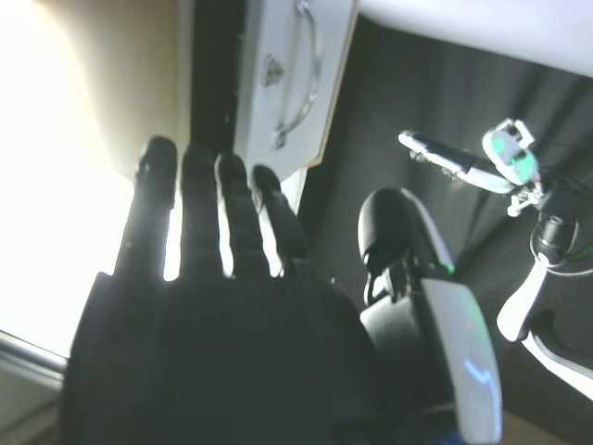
The surface at (392,184) — depth in centimeters? Answer in a sentence. The surface at (392,184) is at a depth of 108.0cm.
From where this photo was taken, how far away is the surface at (405,158) in centimeters? Answer in a sentence. The depth of the surface at (405,158) is 103.2cm.
60cm — is the surface at (427,107) closer than that to the camera? nope
The surface at (489,95) from the surface at (487,299), distance in centimeters? Answer in a sentence. The straight-line distance between the surface at (489,95) and the surface at (487,299) is 69.2cm.
Calculate the distance from the surface at (405,158) to the surface at (392,44). Report lengths in centimeters. Answer in a sentence. The distance separating the surface at (405,158) and the surface at (392,44) is roughly 37.5cm.
What depth does the camera see the surface at (465,57) at in centimeters? Answer in a sentence. The distance from the camera to the surface at (465,57) comes out to 85.7cm.
Which sits further from the lens, the surface at (489,95) or the surface at (487,299)? Answer in a sentence. Between the surface at (487,299) and the surface at (489,95), the object deeper in the scene is the surface at (487,299).
